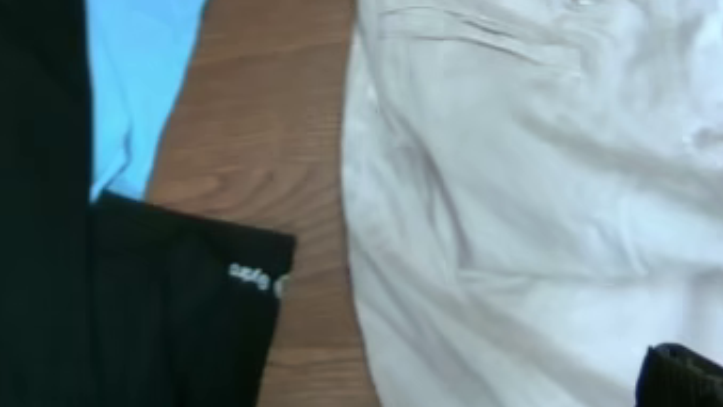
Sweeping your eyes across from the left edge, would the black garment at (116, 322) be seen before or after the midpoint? before
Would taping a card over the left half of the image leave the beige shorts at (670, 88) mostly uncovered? yes
